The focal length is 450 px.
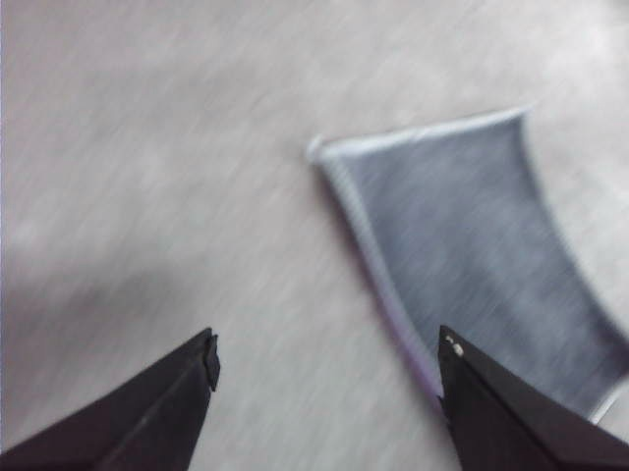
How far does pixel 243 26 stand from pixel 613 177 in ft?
1.436

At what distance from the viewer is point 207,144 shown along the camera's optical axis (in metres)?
0.246

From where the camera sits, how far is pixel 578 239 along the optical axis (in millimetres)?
418

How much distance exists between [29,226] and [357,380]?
174 mm

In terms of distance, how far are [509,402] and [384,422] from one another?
0.576 ft

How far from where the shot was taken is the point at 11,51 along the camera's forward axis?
20.7 cm

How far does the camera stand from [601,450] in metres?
0.072

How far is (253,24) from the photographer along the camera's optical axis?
292 mm

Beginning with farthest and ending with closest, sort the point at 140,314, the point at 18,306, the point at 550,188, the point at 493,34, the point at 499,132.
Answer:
the point at 493,34 → the point at 550,188 → the point at 499,132 → the point at 140,314 → the point at 18,306

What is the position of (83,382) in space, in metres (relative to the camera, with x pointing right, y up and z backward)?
(-0.098, -0.059, -0.180)

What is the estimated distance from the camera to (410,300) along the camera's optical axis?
286 millimetres

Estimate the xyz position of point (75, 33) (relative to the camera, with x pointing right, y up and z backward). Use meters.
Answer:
(-0.127, 0.102, -0.226)

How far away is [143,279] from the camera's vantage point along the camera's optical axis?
0.205 metres

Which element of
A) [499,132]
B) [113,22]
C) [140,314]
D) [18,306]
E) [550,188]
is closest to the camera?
[18,306]

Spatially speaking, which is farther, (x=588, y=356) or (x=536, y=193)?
(x=536, y=193)

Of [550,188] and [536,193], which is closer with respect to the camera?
[536,193]

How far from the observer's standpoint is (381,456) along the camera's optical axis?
239 millimetres

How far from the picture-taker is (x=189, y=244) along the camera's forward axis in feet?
0.728

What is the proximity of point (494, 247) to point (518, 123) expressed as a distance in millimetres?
130

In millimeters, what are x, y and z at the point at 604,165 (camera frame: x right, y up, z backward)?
(310, 78, -502)

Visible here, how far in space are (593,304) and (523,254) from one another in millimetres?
85

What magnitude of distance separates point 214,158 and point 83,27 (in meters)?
0.091

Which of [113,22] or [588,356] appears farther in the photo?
[588,356]
